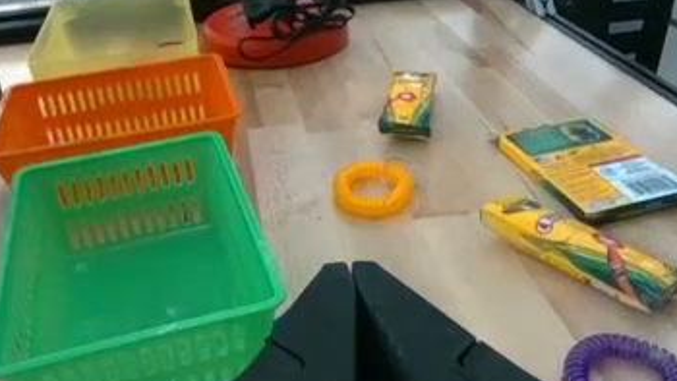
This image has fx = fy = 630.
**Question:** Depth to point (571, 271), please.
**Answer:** Looks like 316mm.

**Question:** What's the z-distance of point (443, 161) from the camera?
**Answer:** It's about 426mm away.

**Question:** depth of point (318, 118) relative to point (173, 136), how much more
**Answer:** The gap is 121mm.

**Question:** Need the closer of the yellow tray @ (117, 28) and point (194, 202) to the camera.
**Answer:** The closer one is point (194, 202).

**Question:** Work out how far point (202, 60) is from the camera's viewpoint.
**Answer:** Looks like 450mm.

